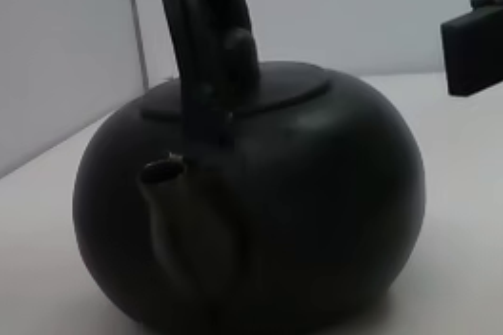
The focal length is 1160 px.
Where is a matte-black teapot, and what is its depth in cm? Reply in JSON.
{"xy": [246, 206], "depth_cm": 39.0}
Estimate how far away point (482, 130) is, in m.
0.64
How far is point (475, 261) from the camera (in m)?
0.47
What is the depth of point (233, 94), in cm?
41.4
